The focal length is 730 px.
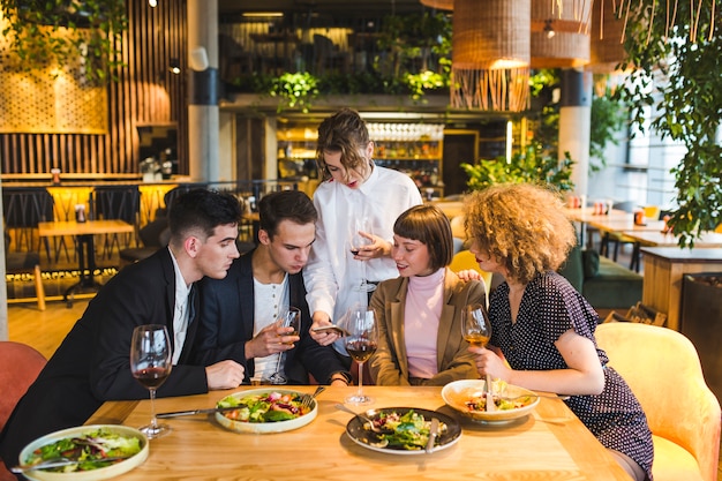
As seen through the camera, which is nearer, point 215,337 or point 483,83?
point 215,337

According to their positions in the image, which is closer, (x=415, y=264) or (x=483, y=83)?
(x=415, y=264)

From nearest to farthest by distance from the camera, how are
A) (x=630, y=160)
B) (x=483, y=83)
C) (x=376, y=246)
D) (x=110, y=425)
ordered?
1. (x=110, y=425)
2. (x=376, y=246)
3. (x=483, y=83)
4. (x=630, y=160)

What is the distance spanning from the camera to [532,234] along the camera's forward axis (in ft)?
7.98

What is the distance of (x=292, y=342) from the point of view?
7.41 feet

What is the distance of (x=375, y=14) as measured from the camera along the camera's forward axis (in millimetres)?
14844

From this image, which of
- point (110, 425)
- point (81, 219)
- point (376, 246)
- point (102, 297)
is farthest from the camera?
point (81, 219)

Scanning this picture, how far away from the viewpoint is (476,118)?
46.1 ft

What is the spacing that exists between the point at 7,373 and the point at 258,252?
1.00 metres

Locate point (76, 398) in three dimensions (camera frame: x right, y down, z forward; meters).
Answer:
(-0.92, 0.51, 2.37)

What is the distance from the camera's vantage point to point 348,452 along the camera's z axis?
6.15 ft

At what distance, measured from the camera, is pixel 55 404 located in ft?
7.63

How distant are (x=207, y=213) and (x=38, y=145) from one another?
12654mm

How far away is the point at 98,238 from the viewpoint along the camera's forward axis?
12070mm

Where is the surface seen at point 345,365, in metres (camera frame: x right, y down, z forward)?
(-0.07, 0.54, 3.17)

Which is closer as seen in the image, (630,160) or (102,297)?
(102,297)

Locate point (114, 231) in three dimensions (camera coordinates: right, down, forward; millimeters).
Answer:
(-2690, -101, 8000)

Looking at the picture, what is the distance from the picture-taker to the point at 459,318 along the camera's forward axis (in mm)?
2801

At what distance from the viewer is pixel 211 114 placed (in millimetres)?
11484

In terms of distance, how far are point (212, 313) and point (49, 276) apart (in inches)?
297

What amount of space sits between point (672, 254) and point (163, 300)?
12.4 ft

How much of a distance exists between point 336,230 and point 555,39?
3588 millimetres

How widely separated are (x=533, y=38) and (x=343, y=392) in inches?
179
